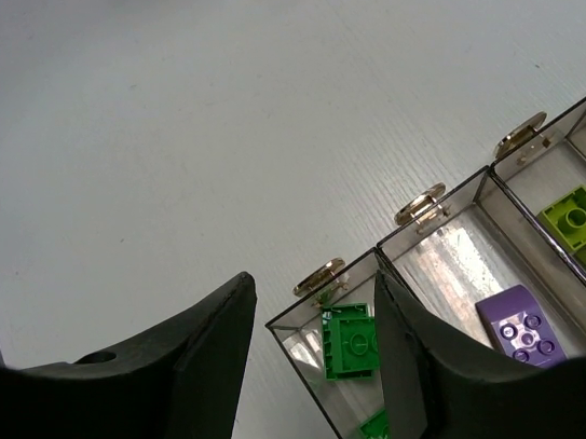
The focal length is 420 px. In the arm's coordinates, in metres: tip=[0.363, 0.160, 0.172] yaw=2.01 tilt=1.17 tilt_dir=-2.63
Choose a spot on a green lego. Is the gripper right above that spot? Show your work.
Green lego: pixel (576, 219)
Spot straight below the gripper: (353, 313)
Gap right in the image ≈ 0.145 m
Gap up in the image ≈ 0.060 m
Image right, in the arm's axes = (cos(yaw), sin(yaw)) = (cos(2.01), sin(2.01)) = (-0.425, 0.905)
Image up, in the arm's axes = (-sin(yaw), cos(yaw)) = (-0.905, -0.425)
Move = gap right × image right + gap up × image up = 0.145 × (-0.425, 0.905) + 0.060 × (-0.905, -0.425) = (-0.116, 0.106) m
Goal = tip + move = (0.363, 0.160) + (-0.116, 0.106) = (0.247, 0.266) m
Distance to move = √((-0.116)² + 0.106²) = 0.157 m
Lined up (within 0.02 m)? 0.157 ≥ 0.02, so no
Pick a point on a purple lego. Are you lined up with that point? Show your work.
Purple lego: pixel (512, 316)
Spot straight below the gripper: (353, 313)
Gap right in the image ≈ 0.098 m
Gap up in the image ≈ -0.002 m
Image right, in the arm's axes = (cos(yaw), sin(yaw)) = (cos(2.01), sin(2.01)) = (-0.425, 0.905)
Image up, in the arm's axes = (-sin(yaw), cos(yaw)) = (-0.905, -0.425)
Move = gap right × image right + gap up × image up = 0.098 × (-0.425, 0.905) + (-0.002) × (-0.905, -0.425) = (-0.040, 0.090) m
Goal = tip + move = (0.363, 0.160) + (-0.040, 0.090) = (0.323, 0.250) m
Distance to move = √((-0.040)² + 0.090²) = 0.098 m
Lined up (within 0.02 m)? 0.098 ≥ 0.02, so no
